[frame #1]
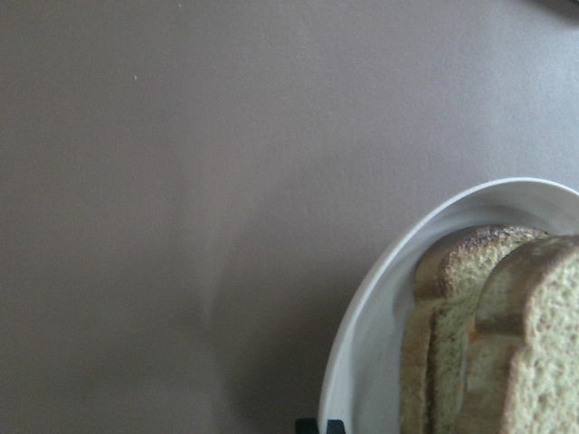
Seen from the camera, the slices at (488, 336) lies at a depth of 147 mm.
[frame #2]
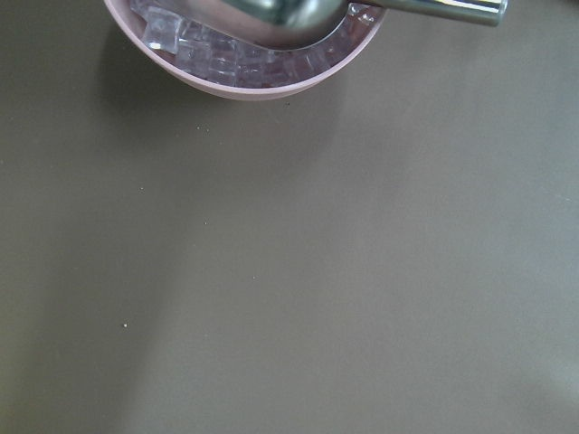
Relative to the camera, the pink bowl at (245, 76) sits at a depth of 304 mm.
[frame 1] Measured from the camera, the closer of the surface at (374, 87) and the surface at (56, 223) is the surface at (56, 223).
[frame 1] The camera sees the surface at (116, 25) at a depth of 185 mm.
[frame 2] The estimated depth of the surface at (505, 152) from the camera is 389 mm.
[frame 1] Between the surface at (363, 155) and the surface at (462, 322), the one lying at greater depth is the surface at (363, 155).
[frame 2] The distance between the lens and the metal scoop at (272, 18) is 270 mm.
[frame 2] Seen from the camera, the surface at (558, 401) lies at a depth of 383 mm.
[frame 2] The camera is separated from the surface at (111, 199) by 342 mm.
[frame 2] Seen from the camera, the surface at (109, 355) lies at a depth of 335 mm.
